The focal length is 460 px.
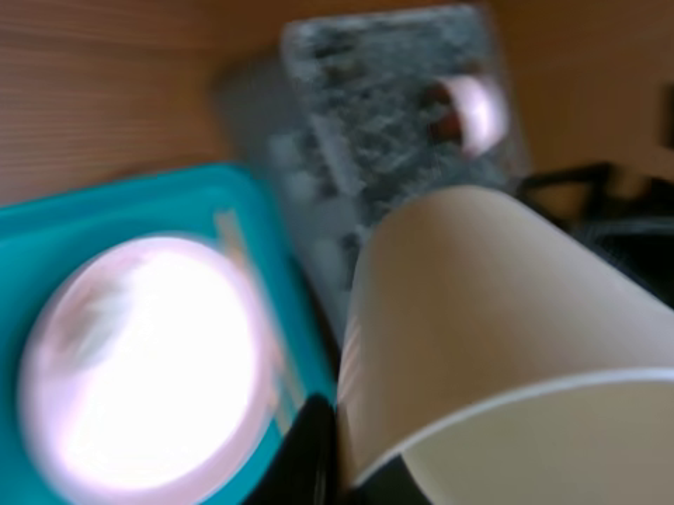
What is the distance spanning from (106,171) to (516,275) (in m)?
0.311

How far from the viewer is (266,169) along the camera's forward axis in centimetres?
39.7

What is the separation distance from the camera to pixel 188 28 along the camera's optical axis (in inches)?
15.33

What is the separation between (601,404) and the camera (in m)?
0.105

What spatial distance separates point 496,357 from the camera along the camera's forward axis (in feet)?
0.204

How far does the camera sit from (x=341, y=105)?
1.712 feet

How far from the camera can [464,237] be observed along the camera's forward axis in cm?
9.7

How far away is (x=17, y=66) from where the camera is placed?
0.925ft

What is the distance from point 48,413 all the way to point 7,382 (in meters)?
0.028

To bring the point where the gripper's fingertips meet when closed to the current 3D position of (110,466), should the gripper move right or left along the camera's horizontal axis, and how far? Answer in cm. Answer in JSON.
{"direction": "left", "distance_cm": 14.1}

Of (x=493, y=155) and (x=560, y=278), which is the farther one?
(x=493, y=155)

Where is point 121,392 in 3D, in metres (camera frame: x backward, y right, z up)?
(-0.298, -0.141, -0.092)

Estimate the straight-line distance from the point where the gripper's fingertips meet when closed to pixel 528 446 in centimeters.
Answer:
5.2

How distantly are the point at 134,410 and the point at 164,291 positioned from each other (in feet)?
0.273

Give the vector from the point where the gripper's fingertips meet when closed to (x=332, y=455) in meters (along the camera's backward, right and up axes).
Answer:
(0.019, 0.000, 0.000)

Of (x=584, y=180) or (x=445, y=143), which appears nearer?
(x=584, y=180)

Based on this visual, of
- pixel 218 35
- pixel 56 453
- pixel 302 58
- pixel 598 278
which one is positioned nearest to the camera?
pixel 598 278

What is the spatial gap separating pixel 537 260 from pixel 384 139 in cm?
51.8

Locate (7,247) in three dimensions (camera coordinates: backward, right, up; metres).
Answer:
(-0.263, -0.191, 0.003)

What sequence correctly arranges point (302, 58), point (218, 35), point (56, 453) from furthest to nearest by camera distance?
point (218, 35), point (302, 58), point (56, 453)

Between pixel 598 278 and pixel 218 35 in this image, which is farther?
pixel 218 35

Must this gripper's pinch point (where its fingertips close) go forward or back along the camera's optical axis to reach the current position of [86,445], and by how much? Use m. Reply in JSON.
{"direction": "forward", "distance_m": 0.179}

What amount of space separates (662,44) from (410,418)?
2.978ft

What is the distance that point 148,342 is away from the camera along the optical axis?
317 mm

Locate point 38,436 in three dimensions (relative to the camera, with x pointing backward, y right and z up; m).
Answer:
(-0.256, -0.169, -0.104)

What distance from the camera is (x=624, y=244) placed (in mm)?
248

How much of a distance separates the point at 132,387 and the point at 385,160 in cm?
39.5
